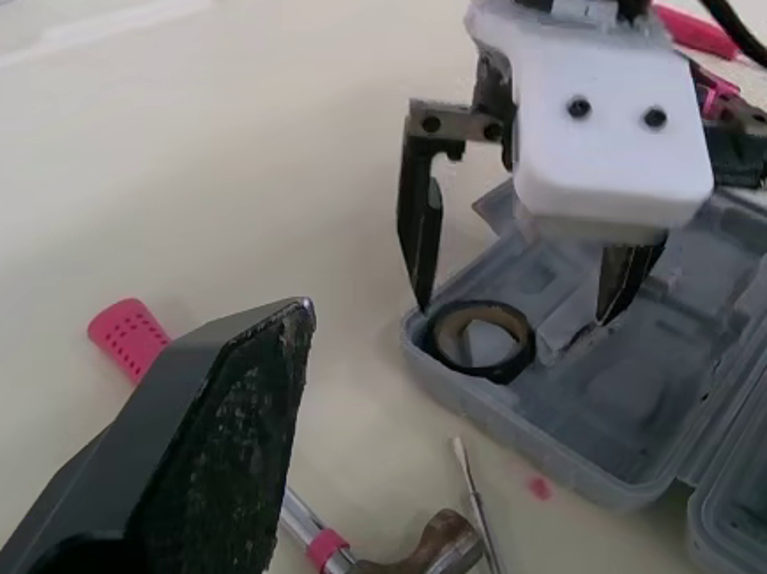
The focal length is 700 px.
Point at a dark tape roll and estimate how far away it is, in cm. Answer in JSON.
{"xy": [451, 318], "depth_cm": 29.4}
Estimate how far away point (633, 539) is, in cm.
23.8
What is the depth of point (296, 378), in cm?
9.6
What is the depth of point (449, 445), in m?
0.263
